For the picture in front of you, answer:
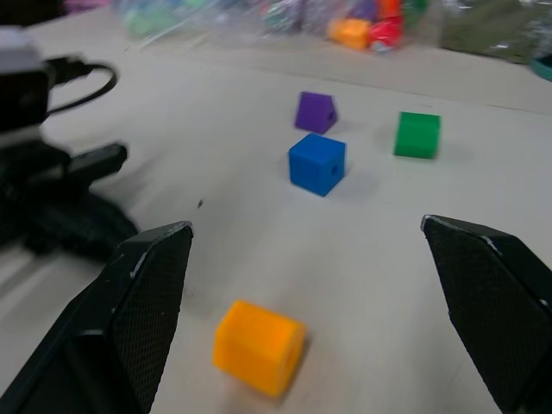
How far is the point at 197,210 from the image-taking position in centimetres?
23.4

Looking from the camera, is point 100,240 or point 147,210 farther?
point 147,210

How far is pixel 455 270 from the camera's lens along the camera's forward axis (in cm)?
8.4

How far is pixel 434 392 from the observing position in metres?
0.130

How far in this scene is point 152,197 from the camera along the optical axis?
0.812ft

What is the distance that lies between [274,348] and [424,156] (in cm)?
19.5

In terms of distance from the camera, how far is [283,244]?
0.205 metres

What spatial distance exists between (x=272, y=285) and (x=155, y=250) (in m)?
0.116

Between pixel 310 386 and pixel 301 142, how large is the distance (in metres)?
0.155

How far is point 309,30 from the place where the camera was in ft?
1.643

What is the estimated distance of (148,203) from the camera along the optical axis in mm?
242

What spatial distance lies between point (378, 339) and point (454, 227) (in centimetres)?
8.9

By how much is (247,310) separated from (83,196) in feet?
0.415

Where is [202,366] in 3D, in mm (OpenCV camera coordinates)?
(-33, 73, 151)

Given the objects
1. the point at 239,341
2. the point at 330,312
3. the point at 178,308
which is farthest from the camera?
the point at 330,312

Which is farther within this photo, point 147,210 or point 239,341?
point 147,210

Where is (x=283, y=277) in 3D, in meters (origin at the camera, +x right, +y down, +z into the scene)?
(0.004, 0.040, 0.186)

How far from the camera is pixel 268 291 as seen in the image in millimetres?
180

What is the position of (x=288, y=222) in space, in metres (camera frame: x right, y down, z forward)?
(0.009, 0.012, 0.219)

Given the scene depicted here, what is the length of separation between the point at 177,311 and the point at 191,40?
554 millimetres

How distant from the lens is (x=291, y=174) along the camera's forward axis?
9.61 inches

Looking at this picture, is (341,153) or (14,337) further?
(341,153)

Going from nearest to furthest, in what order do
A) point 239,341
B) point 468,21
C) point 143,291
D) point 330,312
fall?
point 143,291, point 239,341, point 330,312, point 468,21
